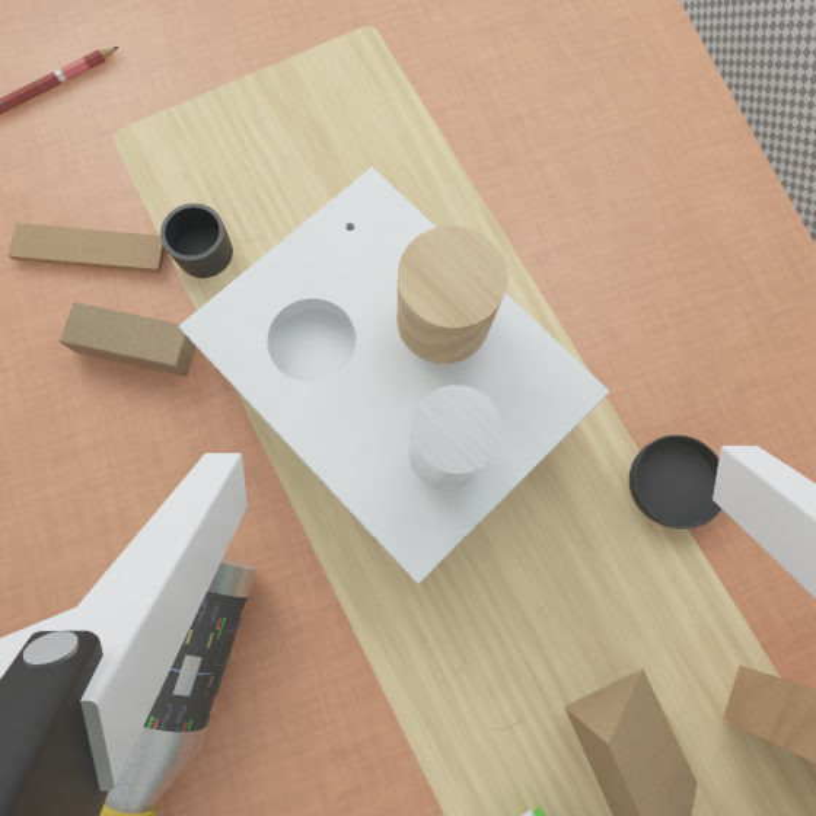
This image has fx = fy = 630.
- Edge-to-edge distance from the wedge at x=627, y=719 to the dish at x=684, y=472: 0.082 metres
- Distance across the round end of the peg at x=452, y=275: 0.050 metres
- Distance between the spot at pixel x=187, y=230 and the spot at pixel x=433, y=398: 0.241 metres
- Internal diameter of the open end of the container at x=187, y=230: 0.033 metres
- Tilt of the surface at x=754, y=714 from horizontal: 90 deg
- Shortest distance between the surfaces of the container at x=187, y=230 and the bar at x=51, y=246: 0.007 metres
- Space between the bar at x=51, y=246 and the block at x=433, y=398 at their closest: 0.072 metres
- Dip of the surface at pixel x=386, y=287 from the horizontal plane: 0 deg
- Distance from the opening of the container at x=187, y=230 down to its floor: 0.022 metres
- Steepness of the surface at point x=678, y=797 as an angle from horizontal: 56 deg
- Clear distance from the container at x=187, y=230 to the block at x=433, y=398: 0.044 metres
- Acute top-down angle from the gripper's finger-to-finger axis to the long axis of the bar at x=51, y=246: 6 deg
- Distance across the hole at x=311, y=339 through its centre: 0.047 metres
